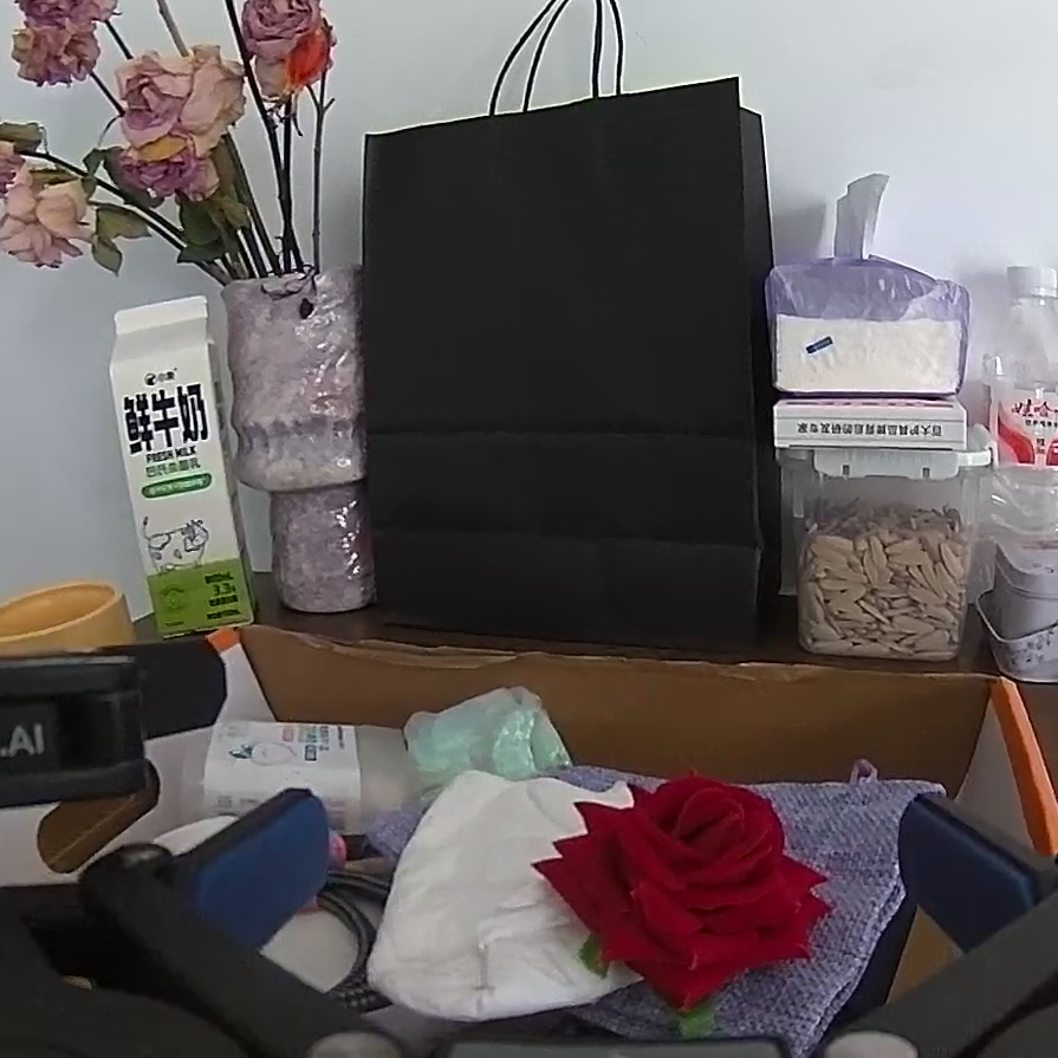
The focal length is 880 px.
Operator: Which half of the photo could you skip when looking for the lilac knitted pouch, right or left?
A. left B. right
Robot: A.
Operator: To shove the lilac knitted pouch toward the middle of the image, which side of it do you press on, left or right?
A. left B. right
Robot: B.
